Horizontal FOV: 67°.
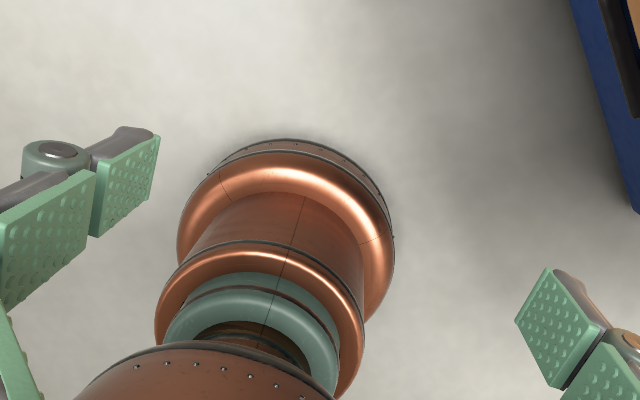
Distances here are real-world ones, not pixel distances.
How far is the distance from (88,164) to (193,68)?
3.579 feet

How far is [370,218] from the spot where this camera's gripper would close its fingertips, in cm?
88.5

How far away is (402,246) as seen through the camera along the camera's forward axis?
1276mm

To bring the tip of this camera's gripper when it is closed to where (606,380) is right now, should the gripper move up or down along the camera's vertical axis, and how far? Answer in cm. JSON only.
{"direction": "down", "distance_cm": 3.5}

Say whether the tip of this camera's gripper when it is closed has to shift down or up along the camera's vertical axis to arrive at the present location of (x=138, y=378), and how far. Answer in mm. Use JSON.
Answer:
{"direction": "down", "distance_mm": 168}

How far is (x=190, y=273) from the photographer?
2.656ft

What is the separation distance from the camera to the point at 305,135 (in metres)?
1.186

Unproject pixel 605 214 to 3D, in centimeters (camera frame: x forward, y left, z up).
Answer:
(119.6, -70.6, -3.6)

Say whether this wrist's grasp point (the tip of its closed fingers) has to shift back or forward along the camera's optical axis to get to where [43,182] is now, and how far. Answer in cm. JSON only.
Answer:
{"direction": "back", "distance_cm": 5.8}

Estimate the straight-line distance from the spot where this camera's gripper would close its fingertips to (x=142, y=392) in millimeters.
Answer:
377

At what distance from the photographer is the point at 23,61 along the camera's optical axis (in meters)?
1.177

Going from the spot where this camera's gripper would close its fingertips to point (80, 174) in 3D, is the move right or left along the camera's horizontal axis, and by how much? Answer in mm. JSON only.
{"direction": "left", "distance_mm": 69}

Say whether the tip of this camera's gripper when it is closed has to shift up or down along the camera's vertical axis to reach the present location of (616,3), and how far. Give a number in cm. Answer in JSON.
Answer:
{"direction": "up", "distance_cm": 32.7}

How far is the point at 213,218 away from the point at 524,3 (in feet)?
2.684

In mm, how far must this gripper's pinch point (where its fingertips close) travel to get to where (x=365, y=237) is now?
892

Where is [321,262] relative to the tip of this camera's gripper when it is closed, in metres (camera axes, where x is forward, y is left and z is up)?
(0.647, 0.006, -0.095)

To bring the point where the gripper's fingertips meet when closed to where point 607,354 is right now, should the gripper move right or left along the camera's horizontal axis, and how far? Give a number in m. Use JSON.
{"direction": "right", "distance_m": 0.067}

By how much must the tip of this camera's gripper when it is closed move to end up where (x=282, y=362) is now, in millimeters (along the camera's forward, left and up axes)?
(418, 54, -186)

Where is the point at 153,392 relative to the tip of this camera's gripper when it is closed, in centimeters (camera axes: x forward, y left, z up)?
(28.6, 16.6, -17.0)

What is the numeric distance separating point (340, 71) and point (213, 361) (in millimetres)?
779
